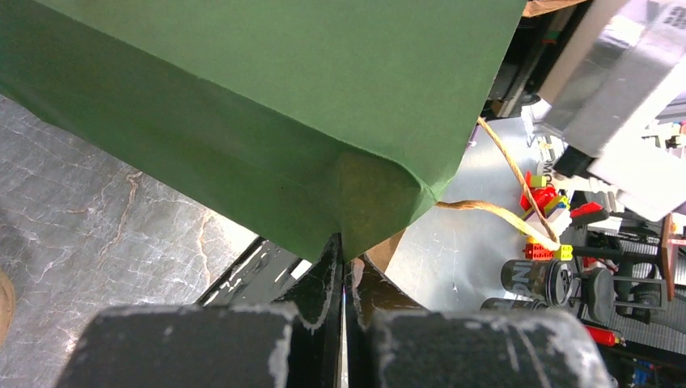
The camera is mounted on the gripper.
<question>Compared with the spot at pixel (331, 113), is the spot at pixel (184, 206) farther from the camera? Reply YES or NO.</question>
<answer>YES</answer>
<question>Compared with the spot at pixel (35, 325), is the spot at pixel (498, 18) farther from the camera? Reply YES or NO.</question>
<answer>NO</answer>
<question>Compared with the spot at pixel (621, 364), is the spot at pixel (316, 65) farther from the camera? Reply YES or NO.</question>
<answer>NO</answer>
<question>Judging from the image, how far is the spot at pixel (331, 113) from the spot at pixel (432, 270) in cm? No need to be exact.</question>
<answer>48 cm</answer>
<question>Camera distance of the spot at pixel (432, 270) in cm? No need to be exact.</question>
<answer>53 cm</answer>
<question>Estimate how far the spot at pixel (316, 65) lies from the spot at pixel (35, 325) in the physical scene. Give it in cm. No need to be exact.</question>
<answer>27 cm</answer>
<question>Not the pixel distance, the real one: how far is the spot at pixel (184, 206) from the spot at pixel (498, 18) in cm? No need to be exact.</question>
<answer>27 cm</answer>
